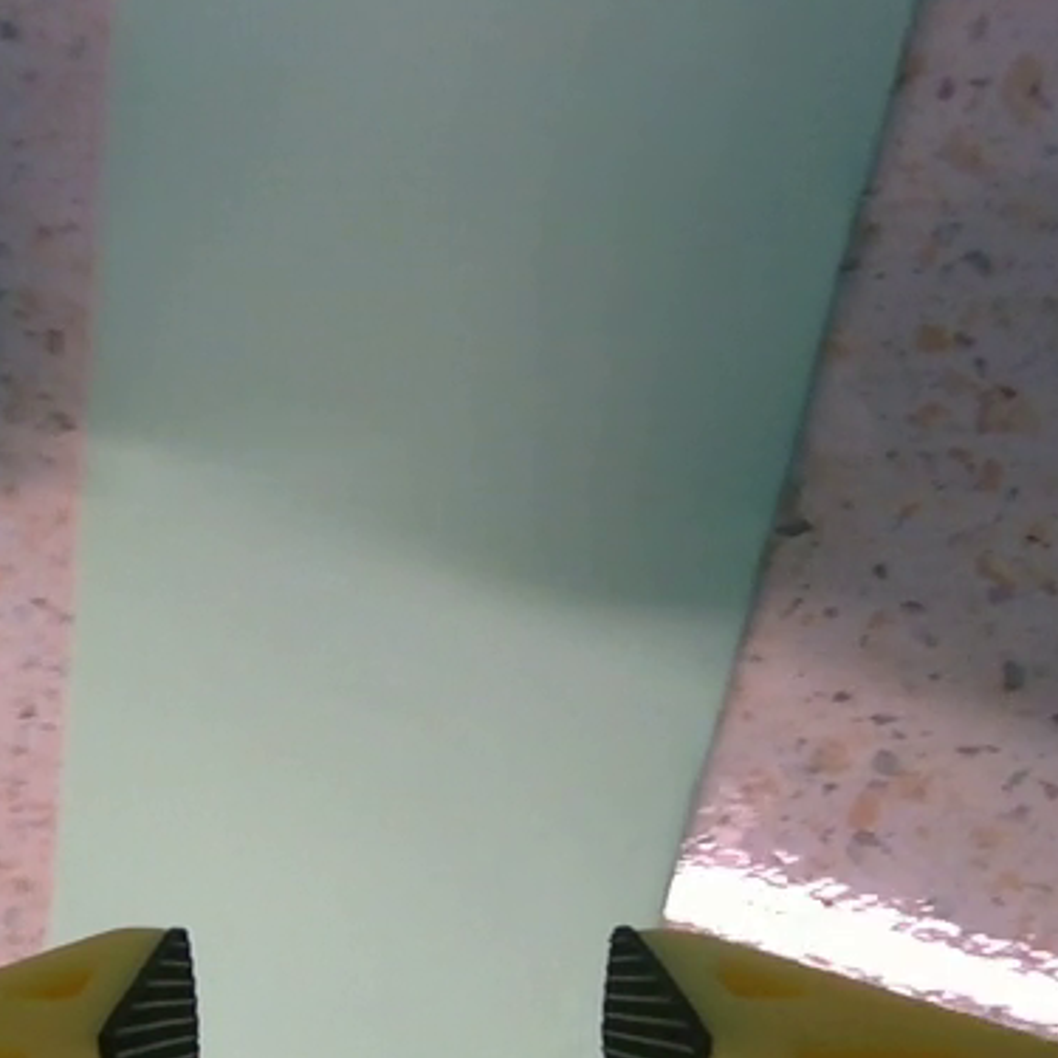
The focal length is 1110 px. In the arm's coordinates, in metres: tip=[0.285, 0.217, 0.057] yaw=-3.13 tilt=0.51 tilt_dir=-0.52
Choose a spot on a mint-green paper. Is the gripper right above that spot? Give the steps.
Mint-green paper: pixel (483, 167)
Where the gripper would land: (577, 772)
Error right in the image: about -0.011 m
Error up in the image: about 0.072 m
Image right, in the arm's axes = (cos(yaw), sin(yaw)) = (cos(-3.13), sin(-3.13)) = (-1.000, -0.012)
Image up, in the arm's axes = (-sin(yaw), cos(yaw)) = (0.012, -1.000)
Move = error right * image right + error up * image up = -0.011 * (-1.000, -0.012) + 0.072 * (0.012, -1.000) = (0.012, -0.072) m
Goal = tip + move = (0.285, 0.217) + (0.012, -0.072) = (0.297, 0.145) m
Length of the move = sqrt(0.012^2 + (-0.072)^2) = 0.073 m
Lined up (within 0.02 m)? 0.073 >= 0.02, so no
